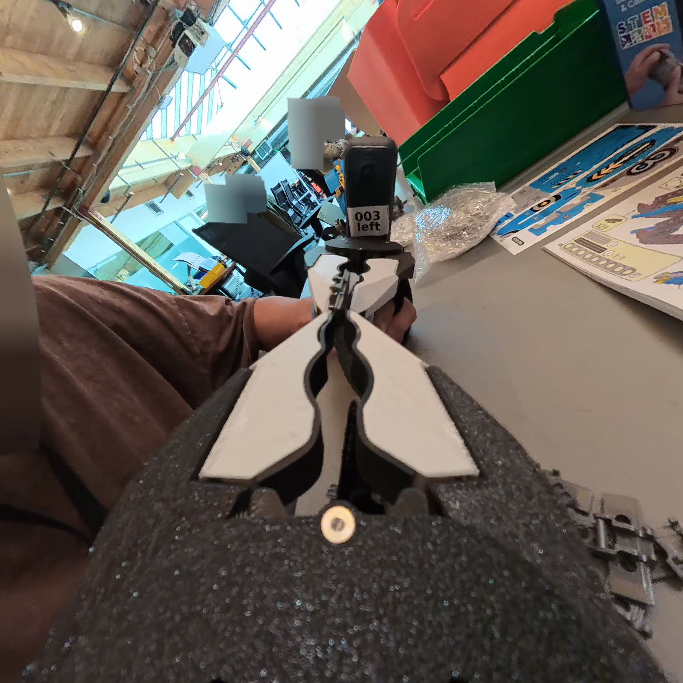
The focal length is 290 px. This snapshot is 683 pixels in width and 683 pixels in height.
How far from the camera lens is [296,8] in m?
4.43

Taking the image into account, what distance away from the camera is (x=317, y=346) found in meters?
0.11

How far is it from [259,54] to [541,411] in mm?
6796

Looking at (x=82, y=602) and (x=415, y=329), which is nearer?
(x=82, y=602)

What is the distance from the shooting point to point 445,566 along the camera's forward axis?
0.05 m

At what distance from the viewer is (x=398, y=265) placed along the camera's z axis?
8.75 inches

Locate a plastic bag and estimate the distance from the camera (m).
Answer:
(443, 222), 0.333 m

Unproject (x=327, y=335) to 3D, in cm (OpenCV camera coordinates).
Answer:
(-0.6, -0.2, 12.2)

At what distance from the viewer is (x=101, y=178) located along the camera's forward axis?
4.42 metres

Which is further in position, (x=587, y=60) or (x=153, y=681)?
(x=587, y=60)

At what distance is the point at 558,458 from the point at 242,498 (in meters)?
0.17

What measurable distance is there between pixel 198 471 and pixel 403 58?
67.8 centimetres

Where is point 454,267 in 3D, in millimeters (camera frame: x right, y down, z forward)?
(134, -88, 340)

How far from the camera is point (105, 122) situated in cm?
408.1

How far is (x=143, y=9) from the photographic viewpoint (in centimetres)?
340.4

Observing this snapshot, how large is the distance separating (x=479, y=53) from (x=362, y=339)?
630 mm

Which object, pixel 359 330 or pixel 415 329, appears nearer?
pixel 359 330

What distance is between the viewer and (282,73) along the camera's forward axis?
4.95 metres

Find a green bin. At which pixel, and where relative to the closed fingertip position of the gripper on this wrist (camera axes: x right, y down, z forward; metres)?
(517, 122), offset (0.215, -0.252, 0.196)
